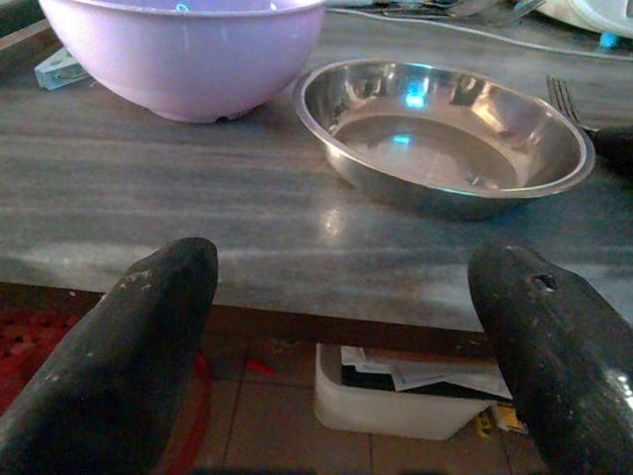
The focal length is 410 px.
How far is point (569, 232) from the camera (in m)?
0.19
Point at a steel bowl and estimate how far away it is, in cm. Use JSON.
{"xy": [436, 141], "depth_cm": 24.3}
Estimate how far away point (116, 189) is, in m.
0.18
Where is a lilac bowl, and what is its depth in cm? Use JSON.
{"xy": [192, 59], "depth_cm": 17.7}
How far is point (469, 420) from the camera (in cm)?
83.6
